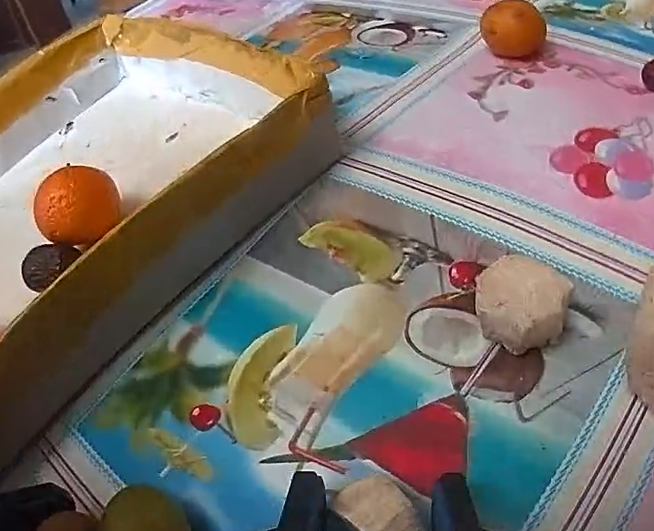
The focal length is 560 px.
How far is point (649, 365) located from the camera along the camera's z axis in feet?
0.373

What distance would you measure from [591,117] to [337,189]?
0.361ft

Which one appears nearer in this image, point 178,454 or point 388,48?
point 178,454

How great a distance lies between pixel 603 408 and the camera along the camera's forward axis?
0.126m

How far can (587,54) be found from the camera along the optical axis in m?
0.248

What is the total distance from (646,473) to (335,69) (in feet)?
0.757

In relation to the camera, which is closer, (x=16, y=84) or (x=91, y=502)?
(x=91, y=502)

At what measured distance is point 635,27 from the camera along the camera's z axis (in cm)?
26.7

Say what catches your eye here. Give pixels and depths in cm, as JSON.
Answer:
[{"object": "small beige chunk", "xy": [382, 522], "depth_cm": 10.5}]

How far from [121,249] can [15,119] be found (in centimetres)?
18.5

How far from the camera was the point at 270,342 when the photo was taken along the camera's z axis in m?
0.163

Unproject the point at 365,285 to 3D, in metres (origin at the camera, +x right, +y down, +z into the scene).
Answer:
(0.012, 0.006, 0.170)

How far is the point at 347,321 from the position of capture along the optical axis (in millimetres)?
162

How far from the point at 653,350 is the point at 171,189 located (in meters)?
0.135

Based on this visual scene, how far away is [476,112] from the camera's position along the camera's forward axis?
0.732 ft

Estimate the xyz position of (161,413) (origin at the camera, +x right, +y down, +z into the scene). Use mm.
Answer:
(-49, 42, 155)

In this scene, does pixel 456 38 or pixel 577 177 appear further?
pixel 456 38

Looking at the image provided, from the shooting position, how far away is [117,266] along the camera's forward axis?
155mm
